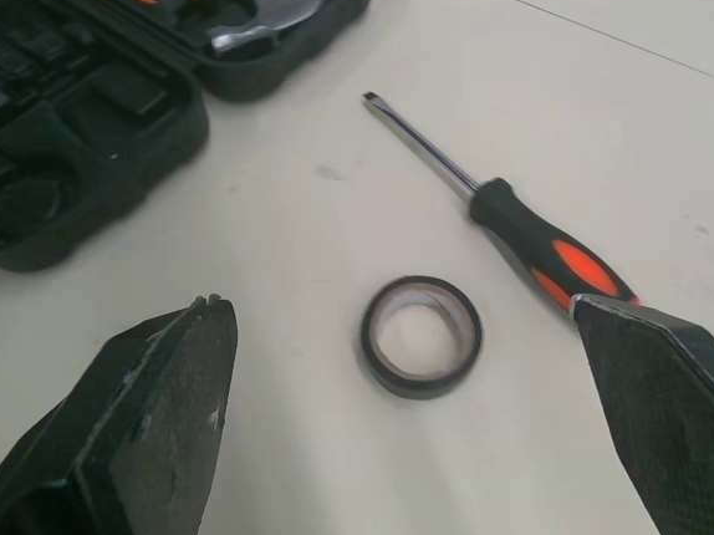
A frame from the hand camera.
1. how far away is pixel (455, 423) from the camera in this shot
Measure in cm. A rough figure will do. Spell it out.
Nineteen centimetres
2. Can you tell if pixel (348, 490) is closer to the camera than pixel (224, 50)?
Yep
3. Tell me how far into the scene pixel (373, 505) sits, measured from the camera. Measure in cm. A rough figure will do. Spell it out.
Eighteen centimetres
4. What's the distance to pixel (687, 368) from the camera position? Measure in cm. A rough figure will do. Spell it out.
Six centimetres
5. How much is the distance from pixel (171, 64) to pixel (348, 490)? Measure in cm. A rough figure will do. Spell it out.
Twenty-four centimetres
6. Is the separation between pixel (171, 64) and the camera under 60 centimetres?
Yep
